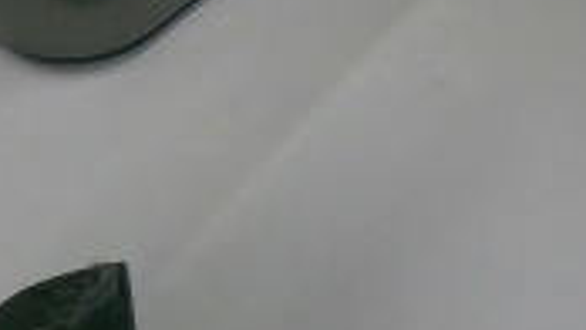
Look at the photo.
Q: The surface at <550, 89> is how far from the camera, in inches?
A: Maybe 6.3 inches.
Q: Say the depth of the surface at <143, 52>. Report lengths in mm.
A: I'd say 176 millimetres.
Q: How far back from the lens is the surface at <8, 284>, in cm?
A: 14.2 centimetres, roughly.
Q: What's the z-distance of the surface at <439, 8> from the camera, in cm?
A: Roughly 17.9 centimetres.
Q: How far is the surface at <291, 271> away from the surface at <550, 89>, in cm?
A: 7.3 centimetres
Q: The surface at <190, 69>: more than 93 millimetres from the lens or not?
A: yes
